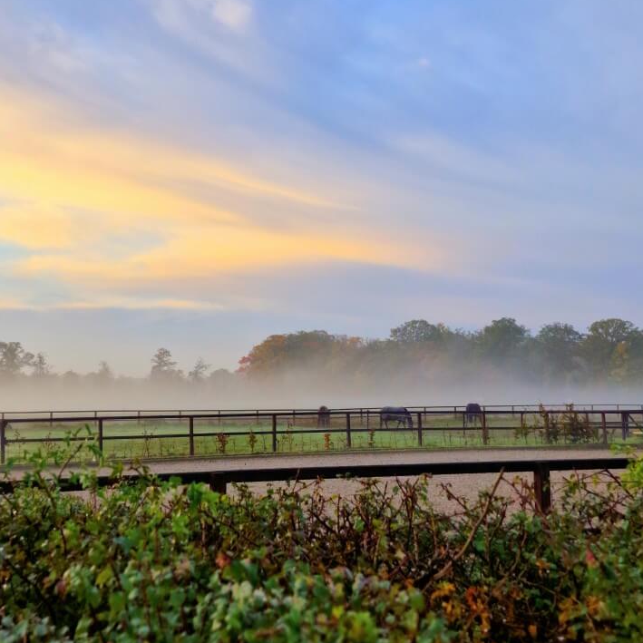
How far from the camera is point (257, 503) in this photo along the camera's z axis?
403cm

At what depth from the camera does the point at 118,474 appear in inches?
132

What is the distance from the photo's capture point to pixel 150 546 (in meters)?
2.65

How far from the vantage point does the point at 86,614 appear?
267 cm

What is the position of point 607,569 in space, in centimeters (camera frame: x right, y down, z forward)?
(108, 94, 274)

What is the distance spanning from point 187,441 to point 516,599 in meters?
22.7

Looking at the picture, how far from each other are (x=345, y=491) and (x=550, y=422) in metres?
11.6

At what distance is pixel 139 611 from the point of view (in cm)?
224

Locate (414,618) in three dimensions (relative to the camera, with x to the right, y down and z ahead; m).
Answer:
(0.25, 0.80, 1.96)

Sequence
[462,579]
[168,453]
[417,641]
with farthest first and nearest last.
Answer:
1. [168,453]
2. [462,579]
3. [417,641]

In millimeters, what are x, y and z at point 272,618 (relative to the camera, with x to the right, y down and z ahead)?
(-139, 844, 2056)

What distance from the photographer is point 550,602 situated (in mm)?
3290

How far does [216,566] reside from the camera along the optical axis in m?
2.93

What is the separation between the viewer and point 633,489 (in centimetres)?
445

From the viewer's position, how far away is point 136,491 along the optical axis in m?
3.59

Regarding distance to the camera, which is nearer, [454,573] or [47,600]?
[47,600]

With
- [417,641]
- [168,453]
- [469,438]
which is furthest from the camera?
[469,438]

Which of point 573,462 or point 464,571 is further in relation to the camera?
point 573,462

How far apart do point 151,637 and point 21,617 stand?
24.9 inches

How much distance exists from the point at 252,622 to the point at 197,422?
43.9 m

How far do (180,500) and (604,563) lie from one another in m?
1.79

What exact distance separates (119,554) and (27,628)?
1.68ft

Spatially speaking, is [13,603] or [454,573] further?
[454,573]
